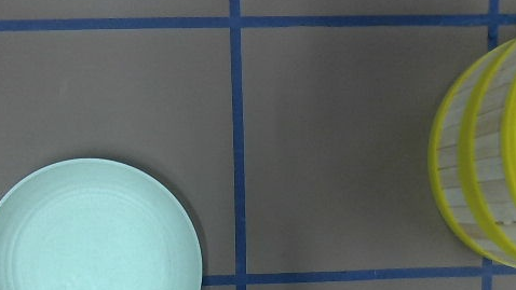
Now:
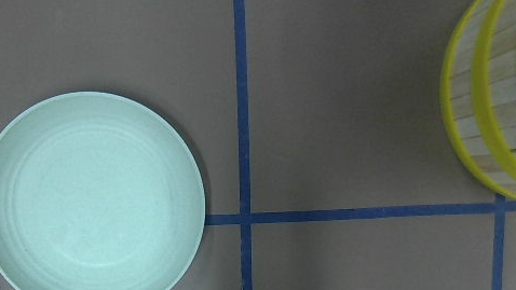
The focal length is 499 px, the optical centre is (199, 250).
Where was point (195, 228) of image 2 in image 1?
[192, 288]
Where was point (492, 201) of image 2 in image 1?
[480, 264]
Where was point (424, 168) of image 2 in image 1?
[414, 233]
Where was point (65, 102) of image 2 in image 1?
[67, 168]
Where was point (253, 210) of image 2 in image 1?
[248, 271]
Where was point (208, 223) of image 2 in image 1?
[205, 284]
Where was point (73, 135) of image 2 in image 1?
[75, 197]
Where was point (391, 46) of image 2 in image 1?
[381, 118]
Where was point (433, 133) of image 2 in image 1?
[422, 199]
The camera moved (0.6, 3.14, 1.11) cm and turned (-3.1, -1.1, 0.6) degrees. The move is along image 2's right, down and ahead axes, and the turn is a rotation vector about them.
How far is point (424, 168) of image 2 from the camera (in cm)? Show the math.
Match in image 1: (414, 233)
Lens distortion: small
Without the rotation = (414, 233) rotated by (3.1, 1.1, -0.6) degrees = (426, 203)
Shift in y = 203 - 168 = 35 px
Pixels from centre = 203 - 250 = -47 px
Depth = (focal length * move down - pixels from centre * move ahead) / shift = (499 * 3.14 - (-47) * 1.11) / 35 = (1566.86 - (-52.17)) / 35 = 1619.03 / 35 = 46.3 cm
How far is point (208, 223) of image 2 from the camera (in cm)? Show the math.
Match in image 1: (205, 284)
Lens distortion: small
Without the rotation = (205, 284) rotated by (3.1, 1.1, -0.6) degrees = (215, 257)
Shift in y = 257 - 223 = 34 px
Pixels from centre = 257 - 250 = 7 px
Depth = (focal length * move down - pixels from centre * move ahead) / shift = (499 * 3.14 - 7 * 1.11) / 34 = (1566.86 - 7.77) / 34 = 1559.09 / 34 = 45.9 cm
